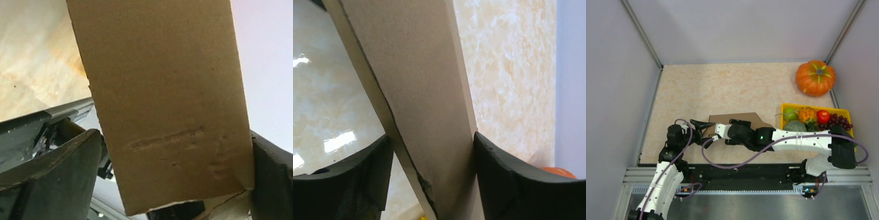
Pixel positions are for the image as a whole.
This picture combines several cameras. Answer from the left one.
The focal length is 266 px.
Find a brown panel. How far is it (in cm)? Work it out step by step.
Pixel: (163, 72)
Opposite edges: (96, 107), (242, 82)
Span in pixels = √((242 - 96)² + (107 - 82)²) = 148 px
Real span ≈ 5.6 cm
Distance from the camera = focal length · real span / span in pixels = 266 · 5.6 / 148 = 10.1 cm
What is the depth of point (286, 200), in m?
0.086
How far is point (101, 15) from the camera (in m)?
0.093
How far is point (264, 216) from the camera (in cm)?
10.7
